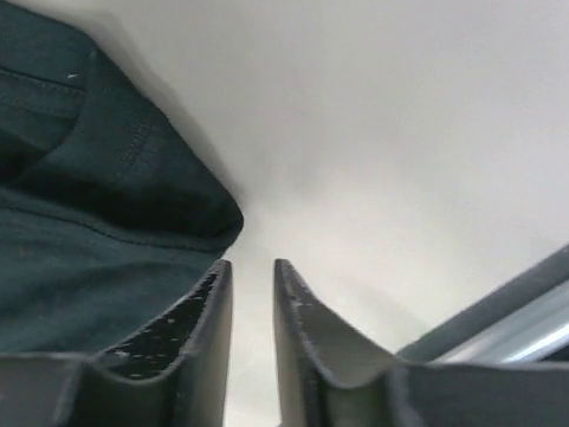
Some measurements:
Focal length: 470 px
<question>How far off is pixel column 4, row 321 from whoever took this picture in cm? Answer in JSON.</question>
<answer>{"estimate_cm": 17.5}</answer>
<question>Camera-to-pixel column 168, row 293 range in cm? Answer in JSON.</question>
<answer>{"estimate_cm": 17.1}</answer>
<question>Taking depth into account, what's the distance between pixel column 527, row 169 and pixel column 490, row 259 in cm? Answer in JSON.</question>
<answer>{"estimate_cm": 4.0}</answer>
